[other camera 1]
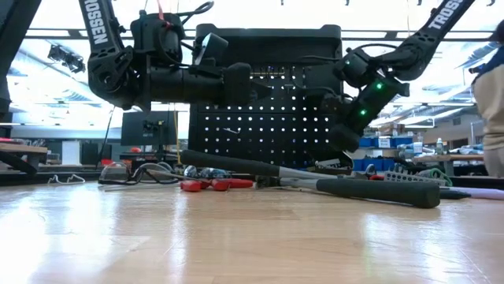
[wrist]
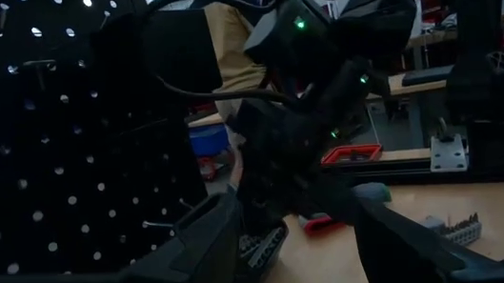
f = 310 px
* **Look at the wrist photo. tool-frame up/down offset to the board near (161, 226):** 15.5cm down
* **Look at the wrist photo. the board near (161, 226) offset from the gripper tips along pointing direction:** 23.7cm
